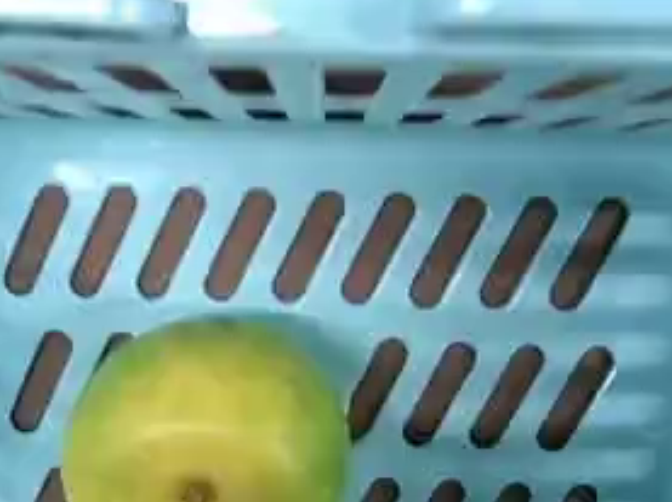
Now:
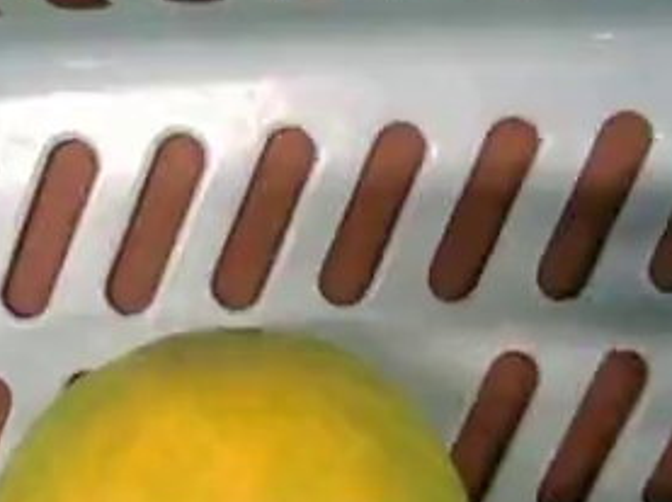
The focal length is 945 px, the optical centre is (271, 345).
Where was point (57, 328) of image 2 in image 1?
[104, 305]
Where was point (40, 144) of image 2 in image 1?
[100, 189]
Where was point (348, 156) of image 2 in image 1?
[295, 210]
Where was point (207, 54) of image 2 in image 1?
[209, 141]
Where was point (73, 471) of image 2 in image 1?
[122, 396]
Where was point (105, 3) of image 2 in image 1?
[150, 121]
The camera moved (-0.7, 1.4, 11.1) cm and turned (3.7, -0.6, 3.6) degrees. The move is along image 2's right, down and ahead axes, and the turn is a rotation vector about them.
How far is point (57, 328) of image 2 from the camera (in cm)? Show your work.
Same point in image 1: (104, 305)
Lens distortion: small
With the camera's turn undone = (104, 305) rotated by (-3.7, 0.6, -3.6) degrees = (114, 376)
Parallax in x = 114 - 57 = 57 px
Pixels from centre = 114 - 271 = -157 px
Depth = (focal length * move right - pixels from centre * move ahead) / parallax = (945 * (-0.7) - (-157) * 11.1) / 57 = (-661.5 - (-1742.7)) / 57 = 1081.2 / 57 = 19.0 cm
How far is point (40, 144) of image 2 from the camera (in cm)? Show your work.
Same point in image 1: (100, 189)
Lens distortion: small
With the camera's turn undone = (100, 189) rotated by (-3.7, 0.6, -3.6) degrees = (104, 262)
Parallax in y = 262 - 144 = 118 px
Pixels from centre = 262 - 345 = -83 px
Depth = (focal length * move down - pixels from centre * move ahead) / parallax = (945 * 1.4 - (-83) * 11.1) / 118 = (1323 - (-921.3)) / 118 = 2244.3 / 118 = 19.0 cm
